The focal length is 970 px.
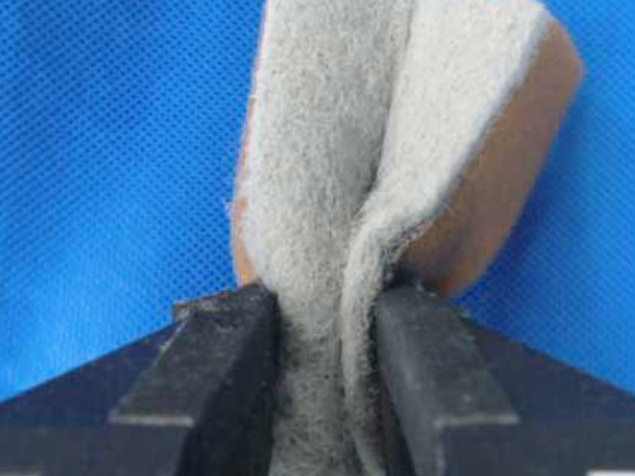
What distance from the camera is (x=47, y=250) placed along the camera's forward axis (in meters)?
0.145

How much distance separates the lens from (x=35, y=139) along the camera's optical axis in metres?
0.142

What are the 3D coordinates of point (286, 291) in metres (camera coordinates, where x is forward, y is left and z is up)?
(0.137, 0.004, -0.008)

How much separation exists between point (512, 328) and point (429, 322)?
0.054 meters

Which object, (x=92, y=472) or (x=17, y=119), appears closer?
(x=92, y=472)

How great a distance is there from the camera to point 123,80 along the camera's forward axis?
14.2 centimetres

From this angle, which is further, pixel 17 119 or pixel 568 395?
pixel 17 119

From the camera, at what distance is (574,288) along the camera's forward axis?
5.76 inches

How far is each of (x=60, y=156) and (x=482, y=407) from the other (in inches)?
3.25

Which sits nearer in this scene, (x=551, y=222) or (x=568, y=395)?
(x=568, y=395)

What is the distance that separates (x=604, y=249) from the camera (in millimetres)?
145

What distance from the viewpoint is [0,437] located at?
3.09 inches

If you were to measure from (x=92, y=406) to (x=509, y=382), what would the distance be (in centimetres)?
3.9

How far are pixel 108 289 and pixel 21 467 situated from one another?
7.9 centimetres

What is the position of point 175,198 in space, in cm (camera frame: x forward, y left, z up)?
(14.4, 2.1, 0.6)

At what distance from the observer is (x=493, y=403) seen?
8.5 centimetres

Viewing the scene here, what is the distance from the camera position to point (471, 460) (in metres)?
0.076
